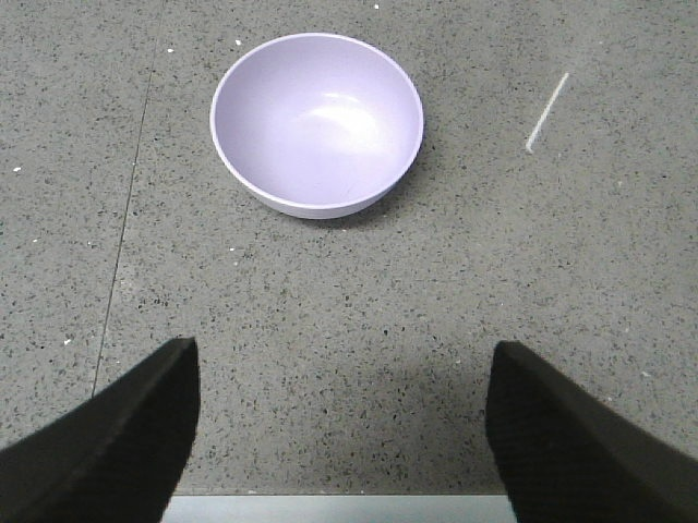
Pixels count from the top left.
Depth-wise, of the surface at 265,76 and the surface at 531,429, the nearer is the surface at 531,429.
The camera is separated from the surface at 189,49 by 43 centimetres.
Compared with the surface at 242,500, the surface at 244,153 is farther from the lens by 5 centimetres.
distance from the surface at 534,144 to the surface at 531,429 is roughly 35 centimetres
The surface at 534,144 lies at roughly 41 centimetres from the camera.
